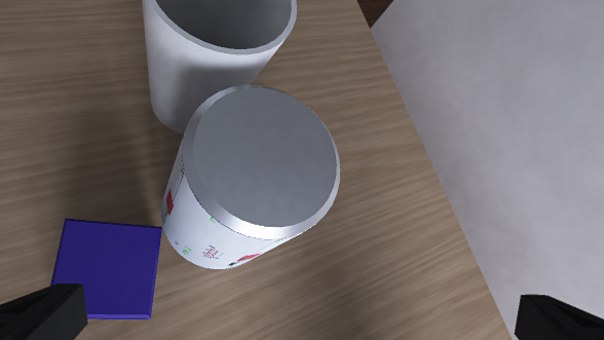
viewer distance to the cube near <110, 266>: 19.6 centimetres
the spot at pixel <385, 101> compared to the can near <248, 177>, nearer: The can near <248, 177>
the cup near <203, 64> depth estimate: 19.1 centimetres
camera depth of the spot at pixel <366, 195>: 32.4 centimetres
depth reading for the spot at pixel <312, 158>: 18.5 centimetres
